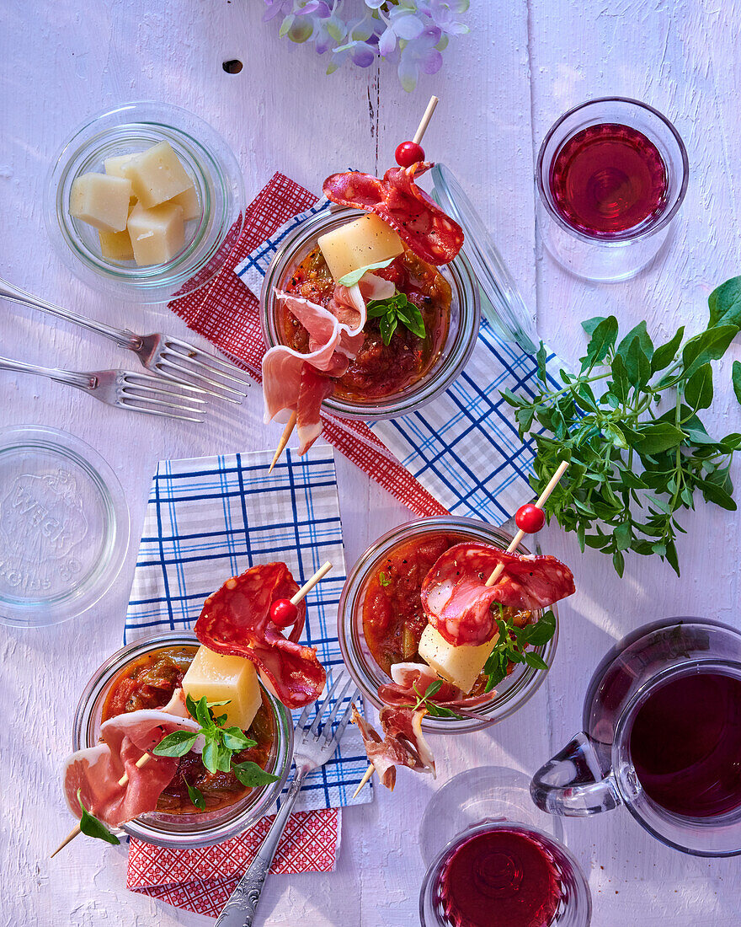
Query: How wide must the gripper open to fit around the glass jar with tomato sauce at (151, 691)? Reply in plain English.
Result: 3.6 inches, roughly.
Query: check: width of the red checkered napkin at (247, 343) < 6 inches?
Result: Yes
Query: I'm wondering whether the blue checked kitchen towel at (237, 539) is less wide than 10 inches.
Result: Yes
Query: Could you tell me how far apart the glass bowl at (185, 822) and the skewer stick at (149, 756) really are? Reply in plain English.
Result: I get 1.8 inches.
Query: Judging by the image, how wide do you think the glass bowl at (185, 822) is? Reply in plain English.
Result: Around 3.6 inches, I'd say.
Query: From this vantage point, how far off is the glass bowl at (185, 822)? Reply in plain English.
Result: About 21.6 inches from the camera.
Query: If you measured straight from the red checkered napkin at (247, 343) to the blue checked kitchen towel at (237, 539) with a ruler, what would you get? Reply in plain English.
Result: Roughly 3.4 inches in a straight line.
